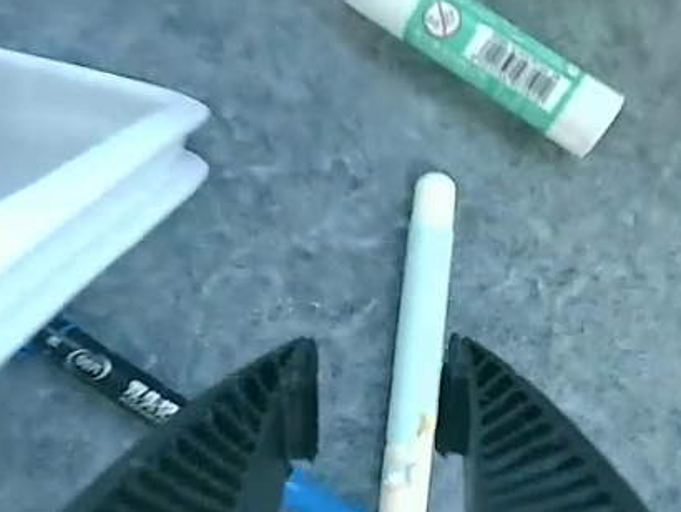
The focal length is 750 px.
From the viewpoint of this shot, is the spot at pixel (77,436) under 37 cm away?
yes
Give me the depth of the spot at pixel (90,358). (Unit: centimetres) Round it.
The camera sees the spot at pixel (90,358) at a depth of 20 cm.
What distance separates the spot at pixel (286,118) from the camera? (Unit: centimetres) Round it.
In this image, the depth of the spot at pixel (286,118) is roughly 21 cm.
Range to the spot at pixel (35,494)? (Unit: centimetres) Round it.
In this image, the depth of the spot at pixel (35,494) is roughly 21 cm.
